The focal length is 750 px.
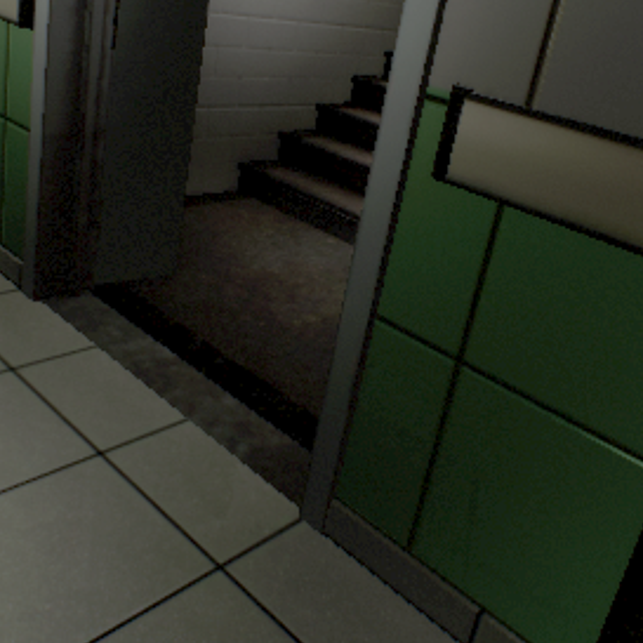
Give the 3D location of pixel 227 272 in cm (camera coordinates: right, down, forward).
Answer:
(-42, -24, 332)

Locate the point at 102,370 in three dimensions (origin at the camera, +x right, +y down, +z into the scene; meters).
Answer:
(-0.70, 0.15, 2.44)

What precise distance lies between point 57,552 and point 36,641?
0.77 feet

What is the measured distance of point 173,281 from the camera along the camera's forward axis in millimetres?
3135

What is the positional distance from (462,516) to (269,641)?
480 millimetres

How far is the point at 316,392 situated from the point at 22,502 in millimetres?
1014

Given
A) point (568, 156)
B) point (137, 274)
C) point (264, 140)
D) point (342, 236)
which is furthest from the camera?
point (264, 140)

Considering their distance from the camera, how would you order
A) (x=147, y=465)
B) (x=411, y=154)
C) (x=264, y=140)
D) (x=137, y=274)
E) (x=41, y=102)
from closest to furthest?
1. (x=411, y=154)
2. (x=147, y=465)
3. (x=41, y=102)
4. (x=137, y=274)
5. (x=264, y=140)

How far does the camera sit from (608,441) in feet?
4.65

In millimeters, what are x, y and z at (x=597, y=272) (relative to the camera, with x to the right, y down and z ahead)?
(491, -96, 1354)

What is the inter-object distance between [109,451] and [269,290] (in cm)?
128

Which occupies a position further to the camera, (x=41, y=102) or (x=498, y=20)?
(x=41, y=102)

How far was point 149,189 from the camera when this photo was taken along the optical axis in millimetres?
2904

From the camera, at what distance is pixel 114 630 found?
1605 mm

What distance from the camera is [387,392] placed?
1.75m

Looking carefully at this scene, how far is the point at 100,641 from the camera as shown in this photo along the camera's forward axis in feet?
5.16

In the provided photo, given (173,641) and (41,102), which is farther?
(41,102)

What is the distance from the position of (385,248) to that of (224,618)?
86 cm

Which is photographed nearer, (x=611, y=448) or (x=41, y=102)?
(x=611, y=448)

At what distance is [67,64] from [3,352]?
3.19 feet

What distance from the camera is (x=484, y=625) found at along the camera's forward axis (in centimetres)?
169

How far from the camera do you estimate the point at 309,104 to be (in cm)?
458

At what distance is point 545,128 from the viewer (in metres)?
1.30
